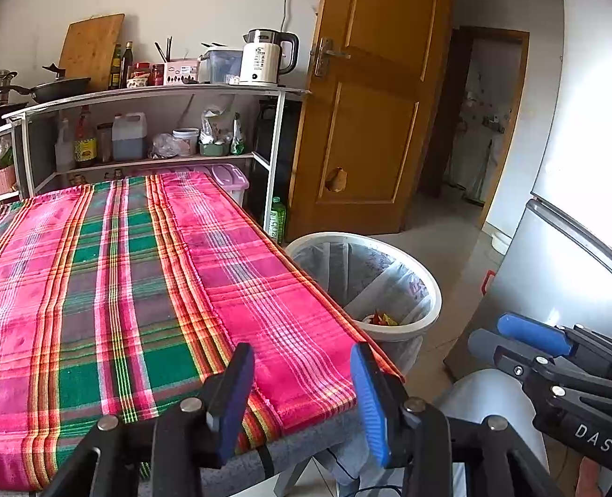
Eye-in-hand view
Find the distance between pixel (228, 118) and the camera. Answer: Somewhere near 118.4 cm.
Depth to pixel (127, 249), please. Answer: Pixel (127, 249) sits about 29.6 cm away.
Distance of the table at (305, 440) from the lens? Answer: Its depth is about 15.4 cm.
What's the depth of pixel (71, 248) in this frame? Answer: Approximately 27.6 cm.
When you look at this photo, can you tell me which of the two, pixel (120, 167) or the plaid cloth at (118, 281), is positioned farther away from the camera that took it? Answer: Pixel (120, 167) is further.
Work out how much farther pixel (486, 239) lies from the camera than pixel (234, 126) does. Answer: That's about 89.2 cm.
